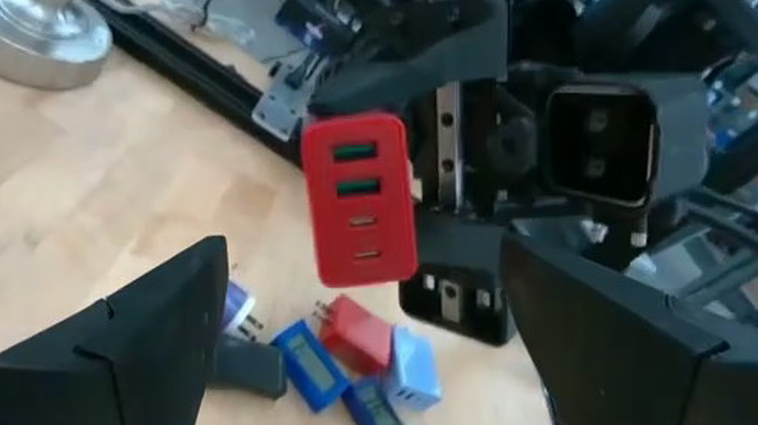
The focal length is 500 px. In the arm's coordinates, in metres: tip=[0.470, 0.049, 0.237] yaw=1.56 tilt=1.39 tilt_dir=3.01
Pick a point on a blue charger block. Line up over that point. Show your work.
Blue charger block: at (412, 383)
Going straight down, the gripper lands: below the image
Gap right in the image: about 0.214 m
Gap up in the image: about 0.158 m
Image right, in the arm's axes = (cos(yaw), sin(yaw)) = (cos(1.56), sin(1.56)) = (0.011, 1.000)
Image up, in the arm's axes = (-sin(yaw), cos(yaw)) = (-1.000, 0.011)
Move = gap right * image right + gap up * image up = 0.214 * (0.011, 1.000) + 0.158 * (-1.000, 0.011) = (-0.156, 0.216) m
Goal = tip + move = (0.470, 0.049) + (-0.156, 0.216) = (0.314, 0.265) m
Length of the move = sqrt((-0.156)^2 + 0.216^2) = 0.266 m
Lined up before moving (within 0.02 m)? 0.266 >= 0.02, so no
